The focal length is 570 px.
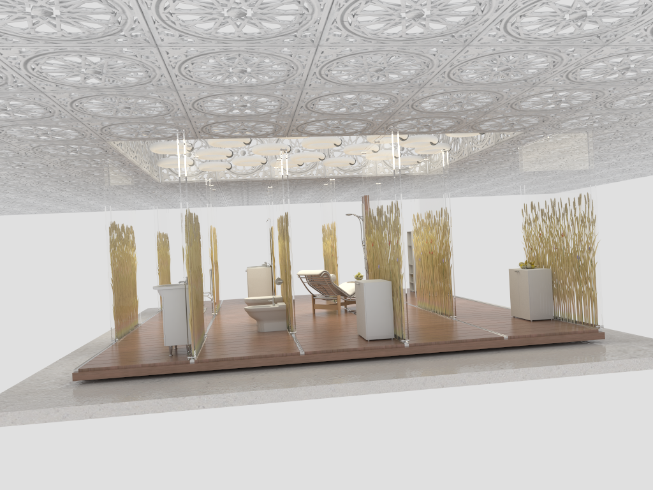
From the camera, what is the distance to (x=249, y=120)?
6.94m

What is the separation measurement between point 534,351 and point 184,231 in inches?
171

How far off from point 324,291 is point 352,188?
6136mm

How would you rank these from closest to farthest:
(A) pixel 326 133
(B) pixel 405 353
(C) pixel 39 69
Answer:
(C) pixel 39 69
(B) pixel 405 353
(A) pixel 326 133

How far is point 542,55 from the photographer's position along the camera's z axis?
4.98 metres

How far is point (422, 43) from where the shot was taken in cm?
454

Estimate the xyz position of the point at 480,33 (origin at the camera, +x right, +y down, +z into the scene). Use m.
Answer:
(1.19, -1.64, 4.39)

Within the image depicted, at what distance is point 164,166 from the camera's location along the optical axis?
38.0ft

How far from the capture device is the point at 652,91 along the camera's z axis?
6.49m

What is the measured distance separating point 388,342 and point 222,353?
2.00 metres

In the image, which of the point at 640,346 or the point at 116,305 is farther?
the point at 116,305

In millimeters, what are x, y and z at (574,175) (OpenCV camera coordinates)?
(3240, -905, 7396)

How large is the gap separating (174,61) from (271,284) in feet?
27.7

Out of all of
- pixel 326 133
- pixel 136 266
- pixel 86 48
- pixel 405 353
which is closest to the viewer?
pixel 86 48

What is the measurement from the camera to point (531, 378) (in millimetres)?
5913

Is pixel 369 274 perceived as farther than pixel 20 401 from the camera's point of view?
Yes

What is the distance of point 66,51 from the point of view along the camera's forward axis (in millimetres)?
4329

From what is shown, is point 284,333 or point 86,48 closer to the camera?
point 86,48

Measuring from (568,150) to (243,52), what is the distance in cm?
488

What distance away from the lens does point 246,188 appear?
47.5 feet

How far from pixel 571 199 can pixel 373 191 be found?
8.60 feet

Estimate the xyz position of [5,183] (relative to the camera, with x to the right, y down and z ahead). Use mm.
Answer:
(-6478, -1242, 11411)

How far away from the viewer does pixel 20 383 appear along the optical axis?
21.0ft
